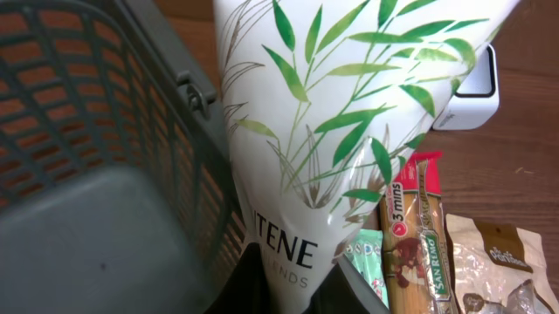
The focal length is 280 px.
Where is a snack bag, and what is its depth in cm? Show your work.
Position in the image: (416, 256)
Edges: (384, 239), (444, 232)
Apparent span = √((444 - 384)² + (239 - 232)²) = 60 px
Real span ≈ 7.6 cm
Depth = focal length × real span / apparent span = 280 × 7.6 / 60 = 35.5 cm
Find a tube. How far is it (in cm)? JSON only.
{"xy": [344, 71], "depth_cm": 6.1}
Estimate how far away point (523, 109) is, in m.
0.505
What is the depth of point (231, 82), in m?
0.071
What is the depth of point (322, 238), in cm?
6.5
